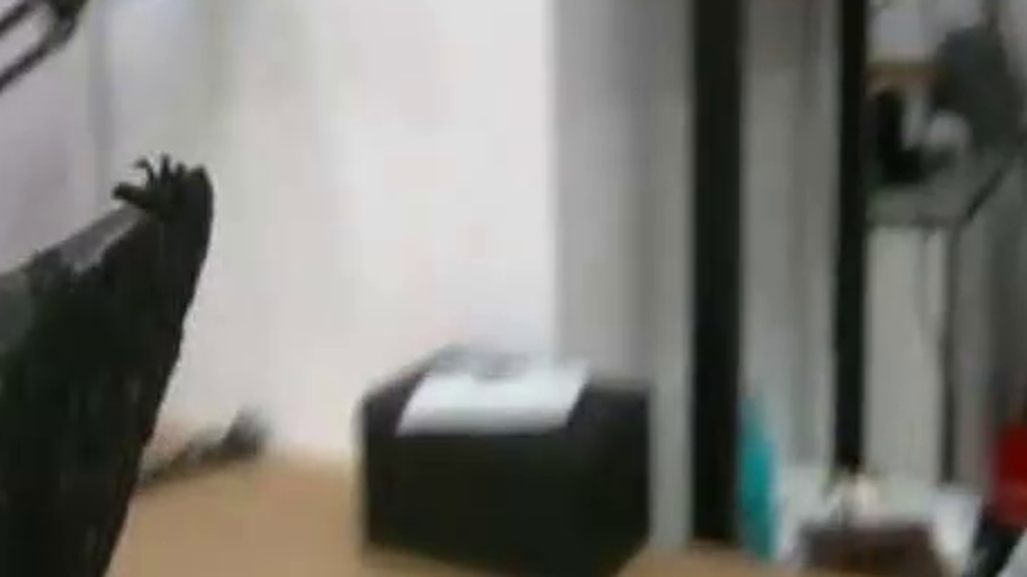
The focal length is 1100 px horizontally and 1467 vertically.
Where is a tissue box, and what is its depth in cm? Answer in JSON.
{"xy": [506, 465], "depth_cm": 78.1}
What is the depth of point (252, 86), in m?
1.033
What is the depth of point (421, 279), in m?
0.965
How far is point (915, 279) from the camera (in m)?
1.837
